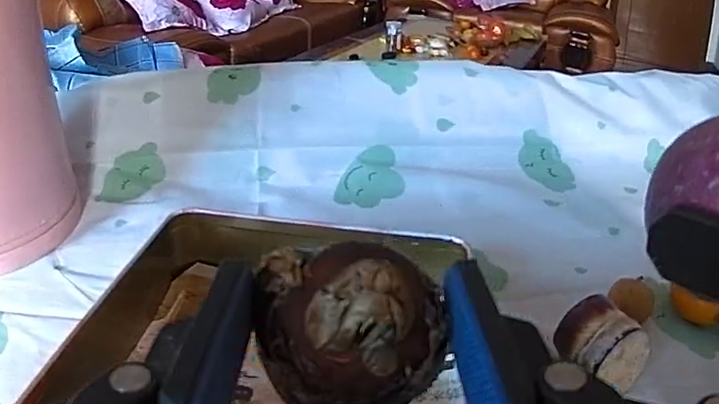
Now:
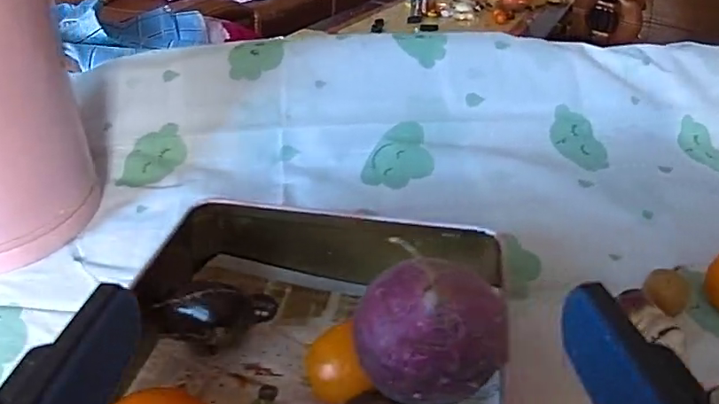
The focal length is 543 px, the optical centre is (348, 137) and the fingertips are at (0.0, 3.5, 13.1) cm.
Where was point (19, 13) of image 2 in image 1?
[11, 25]
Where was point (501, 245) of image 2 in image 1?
[468, 256]
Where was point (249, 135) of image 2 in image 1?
[226, 155]
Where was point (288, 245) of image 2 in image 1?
[264, 255]
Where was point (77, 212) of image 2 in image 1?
[58, 223]
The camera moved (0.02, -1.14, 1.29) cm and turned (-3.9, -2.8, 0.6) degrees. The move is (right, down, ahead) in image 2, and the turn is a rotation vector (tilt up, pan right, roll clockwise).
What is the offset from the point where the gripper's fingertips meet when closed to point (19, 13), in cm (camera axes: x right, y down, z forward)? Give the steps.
Match in image 1: (11, 25)
Lens distortion: too large to triangulate
Estimated depth ≈ 25.0 cm
Right of the camera ≈ -17.9 cm
Down from the camera ≈ -6.7 cm
Offset = (right, down, depth) - fingertips = (-17.9, -6.7, 25.0) - (0.0, 3.5, 13.1) = (-17.9, -10.2, 11.9) cm
Would the fingertips close on that exact spot? no
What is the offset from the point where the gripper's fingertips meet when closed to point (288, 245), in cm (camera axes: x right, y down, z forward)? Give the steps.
Match in image 1: (264, 255)
Lens distortion: small
Without the rotation = (264, 255) rotated by (3.9, 2.8, -0.6) degrees = (293, 217)
Parallax in y = 217 - 245 = -28 px
Pixels from centre = 217 - 137 = 80 px
Depth = (focal length · move down - pixels from centre · move ahead) / parallax = (543 · (-1.14) - 80 · 1.29) / (-28) = (-619.02 - 103.2) / (-28) = -722.22 / (-28) = 25.8 cm
Right of the camera = (x - centre x) · depth / focal length = (288 - 348) · 25.8 / 543 = -2.9 cm
Down from the camera = (y - centre y) · depth / focal length = (245 - 137) · 25.8 / 543 = 5.1 cm
Offset = (right, down, depth) - fingertips = (-2.9, 5.1, 25.8) - (0.0, 3.5, 13.1) = (-2.9, 1.6, 12.7) cm
Would the fingertips close on that exact spot? no
